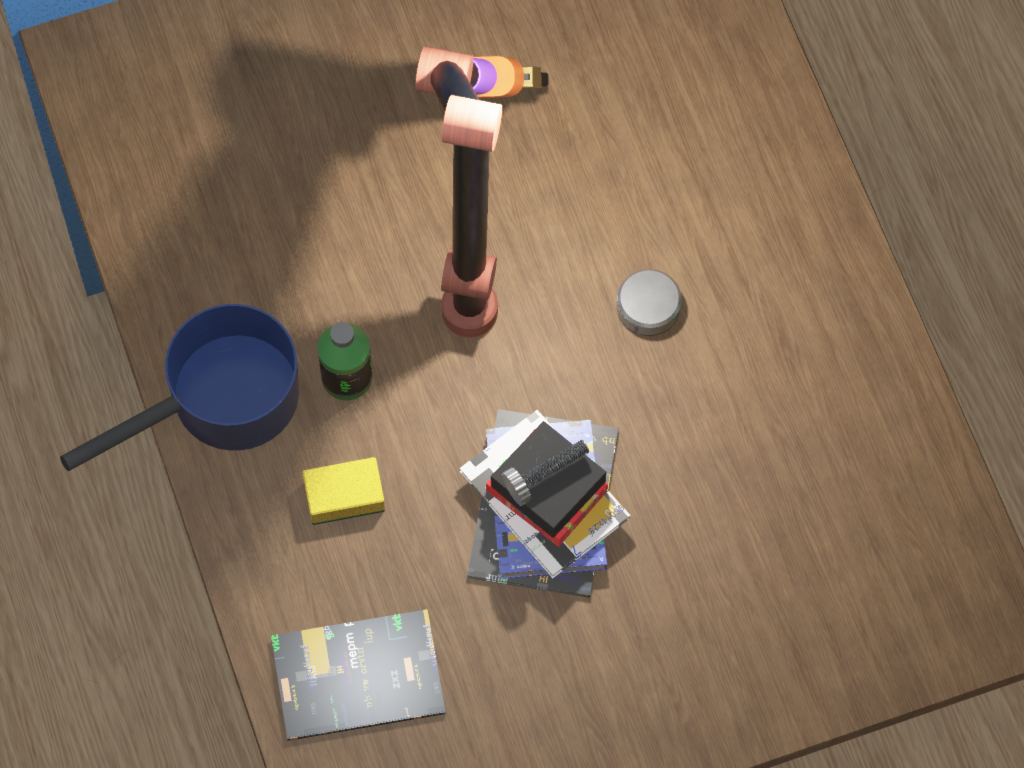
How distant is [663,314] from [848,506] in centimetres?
35.0

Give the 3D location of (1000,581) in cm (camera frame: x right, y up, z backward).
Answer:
(62.7, -25.3, -414.3)

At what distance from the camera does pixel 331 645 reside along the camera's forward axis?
4.097 metres

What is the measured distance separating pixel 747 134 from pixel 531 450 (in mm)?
594

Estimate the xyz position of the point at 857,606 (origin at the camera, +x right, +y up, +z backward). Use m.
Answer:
(0.442, -0.285, -4.130)

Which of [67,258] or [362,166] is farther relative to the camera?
[67,258]

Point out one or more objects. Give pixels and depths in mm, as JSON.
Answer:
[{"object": "bottle", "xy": [345, 361], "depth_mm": 4136}, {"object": "can", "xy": [649, 302], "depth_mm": 4253}]

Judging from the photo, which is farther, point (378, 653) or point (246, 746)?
point (246, 746)

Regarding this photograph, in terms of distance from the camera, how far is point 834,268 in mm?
4312

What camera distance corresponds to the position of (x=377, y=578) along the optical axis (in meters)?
4.142

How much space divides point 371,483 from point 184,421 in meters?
0.261

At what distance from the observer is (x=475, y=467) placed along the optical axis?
4.155 metres

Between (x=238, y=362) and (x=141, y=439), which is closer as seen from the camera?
(x=238, y=362)

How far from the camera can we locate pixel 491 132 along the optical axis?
3815 millimetres

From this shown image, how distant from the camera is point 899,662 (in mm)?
4101

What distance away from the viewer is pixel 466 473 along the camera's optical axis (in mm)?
4152

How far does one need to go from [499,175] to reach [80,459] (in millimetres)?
709

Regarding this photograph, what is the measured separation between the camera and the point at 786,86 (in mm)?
4416
